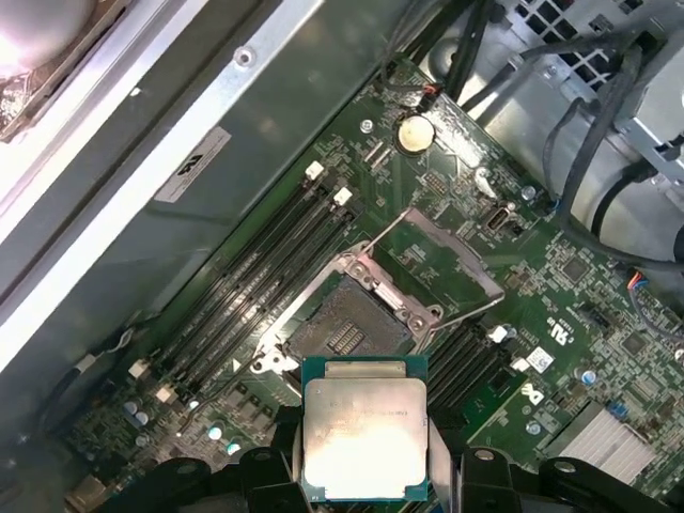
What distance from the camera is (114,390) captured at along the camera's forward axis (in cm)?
25.4

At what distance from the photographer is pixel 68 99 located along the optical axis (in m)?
0.265

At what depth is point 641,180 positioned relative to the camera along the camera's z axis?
248mm

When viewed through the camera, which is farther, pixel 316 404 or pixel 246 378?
pixel 246 378

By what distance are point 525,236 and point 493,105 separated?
0.083 m

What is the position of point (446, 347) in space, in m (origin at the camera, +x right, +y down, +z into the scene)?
(0.061, 0.051, 0.248)

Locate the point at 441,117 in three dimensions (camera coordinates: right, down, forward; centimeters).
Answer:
(5.8, -8.3, 24.2)

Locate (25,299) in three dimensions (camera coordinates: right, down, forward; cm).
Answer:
(-7.4, 0.9, 9.8)

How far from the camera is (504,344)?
235 millimetres

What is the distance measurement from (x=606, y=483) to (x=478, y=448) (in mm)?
29

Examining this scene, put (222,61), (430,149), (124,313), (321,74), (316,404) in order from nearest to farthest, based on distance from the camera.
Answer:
1. (222,61)
2. (316,404)
3. (321,74)
4. (124,313)
5. (430,149)

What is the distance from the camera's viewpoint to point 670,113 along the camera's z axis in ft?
0.533

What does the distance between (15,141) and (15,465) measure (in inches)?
7.66

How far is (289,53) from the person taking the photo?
10.5 cm

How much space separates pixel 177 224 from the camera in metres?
0.162

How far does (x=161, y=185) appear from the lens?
0.318 feet

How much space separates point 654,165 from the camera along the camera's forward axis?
174mm

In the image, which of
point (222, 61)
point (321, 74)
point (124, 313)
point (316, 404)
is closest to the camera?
point (222, 61)

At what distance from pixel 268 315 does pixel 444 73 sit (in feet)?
0.590

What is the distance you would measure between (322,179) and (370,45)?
0.075 m

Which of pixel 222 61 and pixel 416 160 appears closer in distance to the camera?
pixel 222 61

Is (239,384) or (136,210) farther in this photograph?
(239,384)
